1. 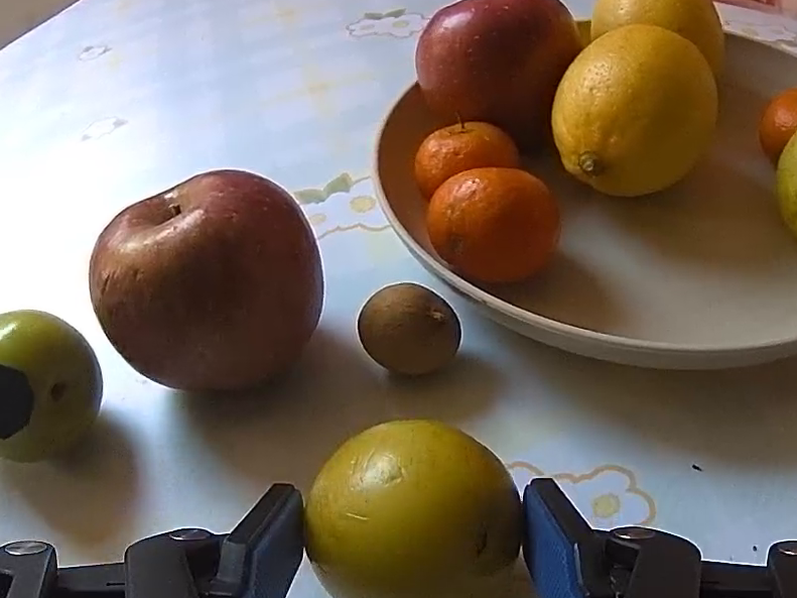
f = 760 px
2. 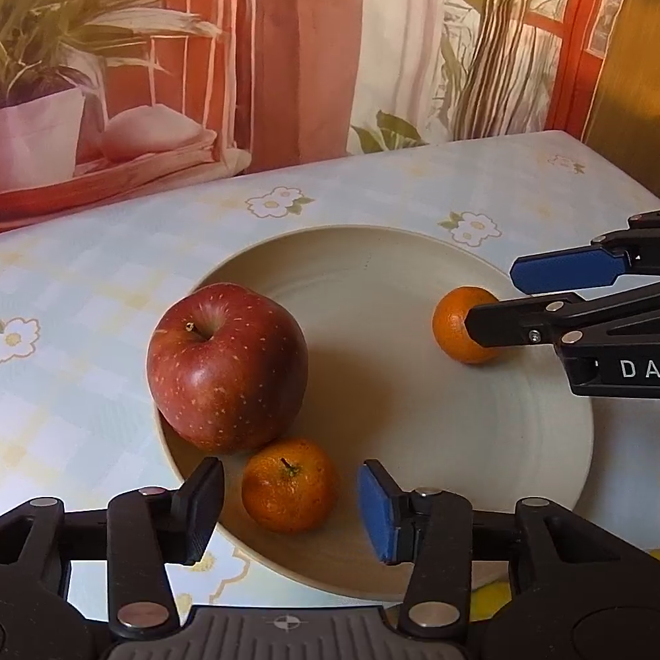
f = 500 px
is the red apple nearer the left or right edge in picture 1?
Left
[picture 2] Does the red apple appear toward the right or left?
Left
